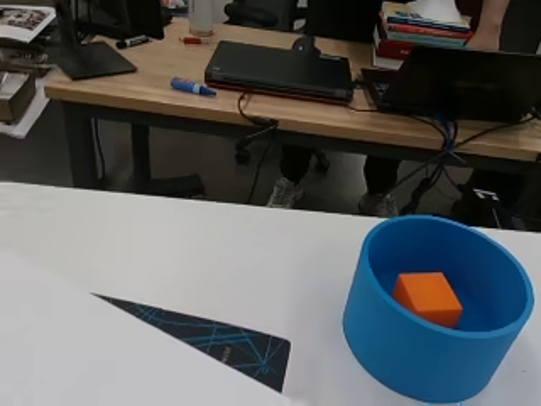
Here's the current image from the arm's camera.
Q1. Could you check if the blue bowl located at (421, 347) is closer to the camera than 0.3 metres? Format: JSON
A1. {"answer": false}

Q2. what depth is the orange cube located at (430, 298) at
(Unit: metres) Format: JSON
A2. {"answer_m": 0.526}

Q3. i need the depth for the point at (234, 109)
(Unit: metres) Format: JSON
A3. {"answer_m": 1.182}

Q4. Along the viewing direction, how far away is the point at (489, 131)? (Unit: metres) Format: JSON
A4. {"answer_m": 1.253}

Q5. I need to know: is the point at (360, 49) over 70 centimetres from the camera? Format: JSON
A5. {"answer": true}

